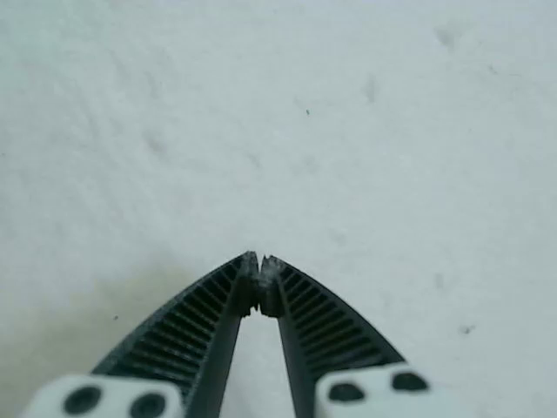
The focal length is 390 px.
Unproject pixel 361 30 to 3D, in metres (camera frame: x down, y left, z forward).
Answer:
(-0.113, -0.058, 0.260)

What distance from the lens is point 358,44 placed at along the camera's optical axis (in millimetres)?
257

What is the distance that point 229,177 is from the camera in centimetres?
22.1

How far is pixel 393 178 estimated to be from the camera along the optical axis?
24.0cm

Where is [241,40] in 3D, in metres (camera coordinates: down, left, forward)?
(-0.099, 0.020, 0.242)

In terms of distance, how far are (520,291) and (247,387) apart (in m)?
0.173

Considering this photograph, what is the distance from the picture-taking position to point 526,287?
0.242m

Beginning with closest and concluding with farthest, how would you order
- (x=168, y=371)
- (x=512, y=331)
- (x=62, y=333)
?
1. (x=168, y=371)
2. (x=62, y=333)
3. (x=512, y=331)

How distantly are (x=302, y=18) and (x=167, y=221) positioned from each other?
0.507 ft

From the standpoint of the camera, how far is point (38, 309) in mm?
189

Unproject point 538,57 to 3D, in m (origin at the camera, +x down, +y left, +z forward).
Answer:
(-0.105, -0.191, 0.284)

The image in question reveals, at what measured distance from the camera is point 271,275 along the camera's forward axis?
12.5cm

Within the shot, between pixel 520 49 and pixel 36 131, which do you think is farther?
pixel 520 49

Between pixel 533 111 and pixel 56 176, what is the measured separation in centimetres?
30.2

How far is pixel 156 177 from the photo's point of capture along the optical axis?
0.213 metres

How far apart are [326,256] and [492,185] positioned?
0.396 ft

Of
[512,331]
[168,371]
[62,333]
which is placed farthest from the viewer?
[512,331]

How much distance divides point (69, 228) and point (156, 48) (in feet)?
0.370

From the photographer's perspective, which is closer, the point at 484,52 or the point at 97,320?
the point at 97,320

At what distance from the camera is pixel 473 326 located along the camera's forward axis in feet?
0.754

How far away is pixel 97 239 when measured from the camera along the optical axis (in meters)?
0.201

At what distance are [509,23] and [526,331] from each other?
0.214 meters
